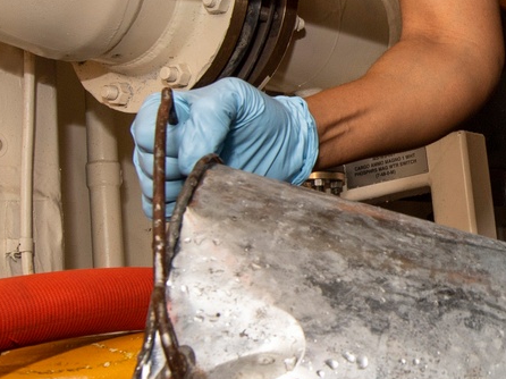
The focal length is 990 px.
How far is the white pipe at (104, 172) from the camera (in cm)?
194.9
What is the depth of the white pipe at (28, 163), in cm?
159.6
